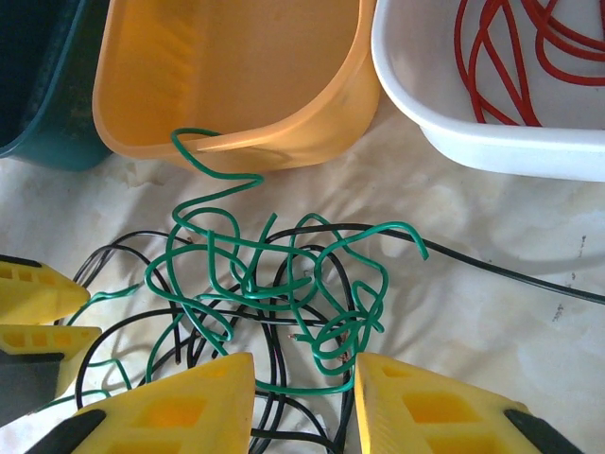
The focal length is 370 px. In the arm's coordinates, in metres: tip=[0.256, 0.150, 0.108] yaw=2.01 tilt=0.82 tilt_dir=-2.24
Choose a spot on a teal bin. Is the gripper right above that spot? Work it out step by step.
Teal bin: at (51, 38)
Where the gripper would land: (390, 351)
Offset right in the picture ≈ -0.302 m
Offset up in the picture ≈ 0.284 m
Picture right, in the arm's axes = (cos(yaw), sin(yaw)) = (cos(2.01), sin(2.01)) = (-0.425, 0.905)
Picture up, in the arm's axes = (-sin(yaw), cos(yaw)) = (-0.905, -0.425)
Move = offset right * picture right + offset up * picture up = -0.302 * (-0.425, 0.905) + 0.284 * (-0.905, -0.425) = (-0.129, -0.394) m
New position = tip + move = (0.256, 0.150) + (-0.129, -0.394) = (0.127, -0.244) m
Length of the move = sqrt((-0.129)^2 + (-0.394)^2) = 0.415 m
Lined up (within 0.02 m)? 0.415 >= 0.02, so no
